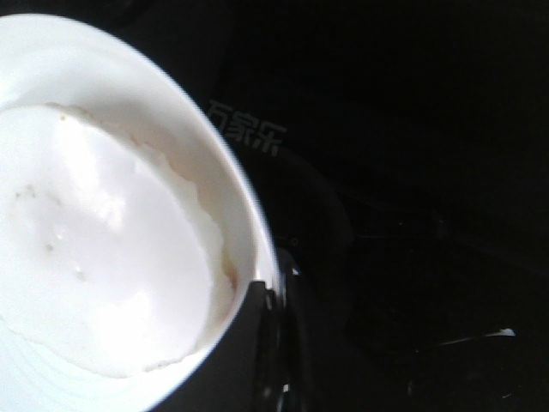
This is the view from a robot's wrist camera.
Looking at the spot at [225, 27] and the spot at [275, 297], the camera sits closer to the spot at [275, 297].
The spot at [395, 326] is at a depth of 0.186 m.
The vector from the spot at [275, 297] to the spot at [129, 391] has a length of 0.068 m.
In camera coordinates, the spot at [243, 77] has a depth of 0.213 m.
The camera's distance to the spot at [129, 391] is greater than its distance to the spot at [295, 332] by 0.053 m.
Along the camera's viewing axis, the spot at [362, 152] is 0.194 m out.
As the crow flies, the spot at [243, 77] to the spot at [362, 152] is 0.071 m.
